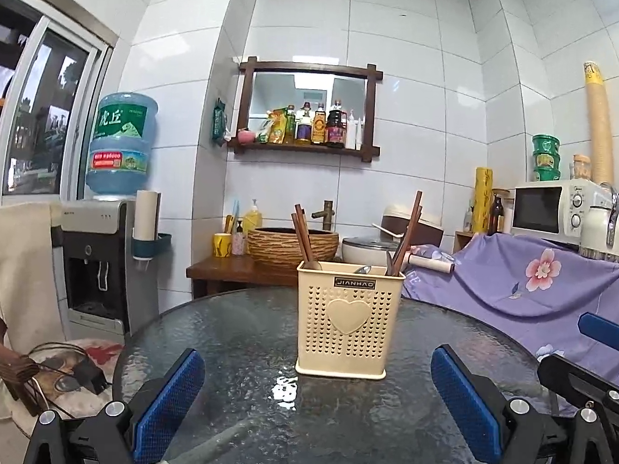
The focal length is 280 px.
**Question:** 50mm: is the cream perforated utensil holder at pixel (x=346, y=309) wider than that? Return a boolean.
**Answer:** true

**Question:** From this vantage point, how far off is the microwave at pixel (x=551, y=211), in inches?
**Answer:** Roughly 32.7in.

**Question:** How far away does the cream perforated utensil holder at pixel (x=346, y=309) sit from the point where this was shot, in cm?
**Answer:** Approximately 37.0cm.

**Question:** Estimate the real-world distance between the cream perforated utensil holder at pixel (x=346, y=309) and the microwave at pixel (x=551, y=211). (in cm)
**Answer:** Best guess: 103.8cm.

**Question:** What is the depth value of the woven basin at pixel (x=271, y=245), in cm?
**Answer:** Roughly 105.2cm.

